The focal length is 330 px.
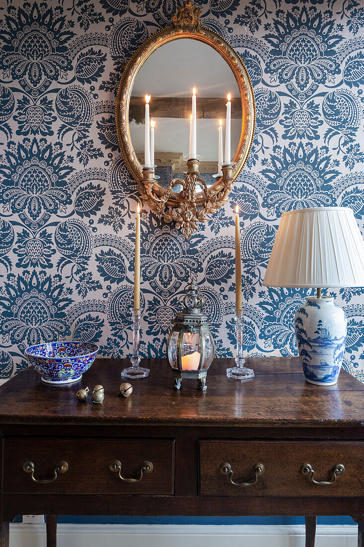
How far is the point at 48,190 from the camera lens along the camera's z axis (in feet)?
5.21

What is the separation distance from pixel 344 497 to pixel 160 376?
2.27 ft

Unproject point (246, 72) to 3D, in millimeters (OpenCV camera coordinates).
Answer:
(298, -925, 1541)

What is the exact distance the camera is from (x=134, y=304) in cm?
132

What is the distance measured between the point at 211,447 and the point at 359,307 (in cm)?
107

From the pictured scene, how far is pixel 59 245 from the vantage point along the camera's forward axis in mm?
1595

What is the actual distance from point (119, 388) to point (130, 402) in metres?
0.07

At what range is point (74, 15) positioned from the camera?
5.14 ft

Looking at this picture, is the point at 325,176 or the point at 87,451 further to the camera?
the point at 325,176

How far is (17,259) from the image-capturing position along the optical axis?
160cm

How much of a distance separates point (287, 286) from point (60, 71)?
4.70 ft

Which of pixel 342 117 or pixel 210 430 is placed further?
pixel 342 117

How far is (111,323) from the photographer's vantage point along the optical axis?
1595mm

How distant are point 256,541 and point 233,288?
119 cm

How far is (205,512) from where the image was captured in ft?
3.22

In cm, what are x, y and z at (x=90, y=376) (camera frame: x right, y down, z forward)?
(-35, 39, 129)

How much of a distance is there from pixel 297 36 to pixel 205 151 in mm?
706

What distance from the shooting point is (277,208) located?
5.24 ft

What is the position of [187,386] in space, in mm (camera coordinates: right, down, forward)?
(20, 404, 1194)

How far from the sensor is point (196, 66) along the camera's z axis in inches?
60.6
